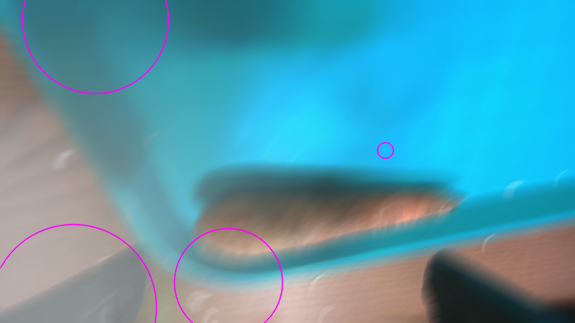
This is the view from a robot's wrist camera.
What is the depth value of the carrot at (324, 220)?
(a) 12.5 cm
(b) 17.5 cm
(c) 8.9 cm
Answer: (a) 12.5 cm
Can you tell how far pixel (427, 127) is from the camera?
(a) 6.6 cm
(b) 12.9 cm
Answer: (b) 12.9 cm
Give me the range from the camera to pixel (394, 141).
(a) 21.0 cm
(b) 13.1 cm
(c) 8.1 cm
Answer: (b) 13.1 cm
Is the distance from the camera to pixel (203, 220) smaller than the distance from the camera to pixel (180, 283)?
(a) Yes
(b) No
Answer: (a) Yes
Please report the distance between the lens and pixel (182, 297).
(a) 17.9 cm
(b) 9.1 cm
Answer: (a) 17.9 cm
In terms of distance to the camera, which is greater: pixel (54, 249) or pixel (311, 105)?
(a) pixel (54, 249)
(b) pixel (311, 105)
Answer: (a) pixel (54, 249)
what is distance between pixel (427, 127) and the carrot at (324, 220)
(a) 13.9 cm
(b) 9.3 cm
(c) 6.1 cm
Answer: (c) 6.1 cm
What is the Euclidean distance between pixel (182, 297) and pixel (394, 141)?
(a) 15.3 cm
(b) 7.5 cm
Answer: (a) 15.3 cm
